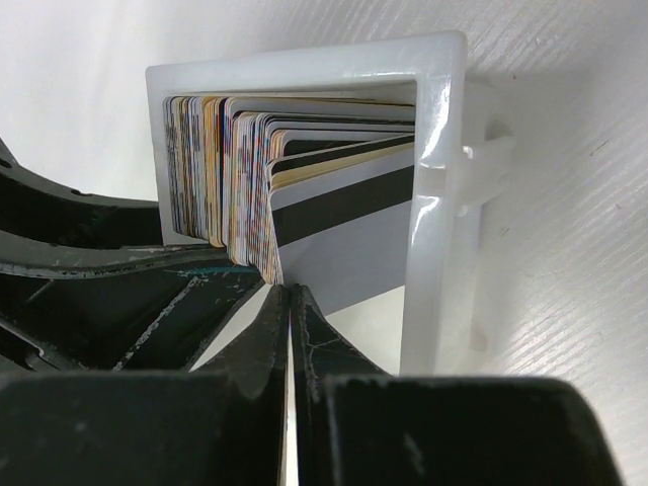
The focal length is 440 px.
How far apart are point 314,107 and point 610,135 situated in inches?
4.01

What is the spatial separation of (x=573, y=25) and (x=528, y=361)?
0.425ft

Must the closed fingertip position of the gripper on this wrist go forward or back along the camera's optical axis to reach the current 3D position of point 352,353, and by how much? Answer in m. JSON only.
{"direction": "back", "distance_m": 0.061}

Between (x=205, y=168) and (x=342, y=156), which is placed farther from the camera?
(x=205, y=168)

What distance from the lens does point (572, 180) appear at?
0.165m

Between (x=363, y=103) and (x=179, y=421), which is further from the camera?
(x=363, y=103)

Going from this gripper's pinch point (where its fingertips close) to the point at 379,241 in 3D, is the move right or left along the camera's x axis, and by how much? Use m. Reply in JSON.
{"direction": "right", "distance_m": 0.030}

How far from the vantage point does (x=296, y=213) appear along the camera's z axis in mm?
137

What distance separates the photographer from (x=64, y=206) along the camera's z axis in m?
0.180

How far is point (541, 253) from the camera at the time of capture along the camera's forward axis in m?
0.177

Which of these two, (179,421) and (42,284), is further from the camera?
(42,284)

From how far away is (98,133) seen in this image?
328 millimetres

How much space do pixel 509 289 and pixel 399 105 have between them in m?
0.095

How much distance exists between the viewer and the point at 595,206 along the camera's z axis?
16.3 cm

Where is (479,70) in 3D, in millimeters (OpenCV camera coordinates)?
(60, -67, 173)

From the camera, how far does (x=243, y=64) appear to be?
5.60 inches

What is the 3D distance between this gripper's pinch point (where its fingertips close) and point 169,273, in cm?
4.7

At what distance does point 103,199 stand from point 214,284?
2.78 inches

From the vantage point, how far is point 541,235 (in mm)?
175

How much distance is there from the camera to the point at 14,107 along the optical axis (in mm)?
398

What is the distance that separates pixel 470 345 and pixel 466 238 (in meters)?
0.050

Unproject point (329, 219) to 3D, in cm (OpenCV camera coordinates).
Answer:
(0.2, -0.8, 14.1)

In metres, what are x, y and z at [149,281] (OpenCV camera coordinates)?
(-0.064, 0.014, 0.156)

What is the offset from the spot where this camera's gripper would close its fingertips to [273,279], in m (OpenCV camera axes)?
(-0.006, -0.005, -0.001)

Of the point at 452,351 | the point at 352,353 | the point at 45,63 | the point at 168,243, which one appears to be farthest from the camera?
the point at 45,63

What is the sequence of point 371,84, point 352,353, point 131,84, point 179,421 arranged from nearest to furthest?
point 179,421
point 352,353
point 371,84
point 131,84

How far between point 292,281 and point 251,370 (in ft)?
0.221
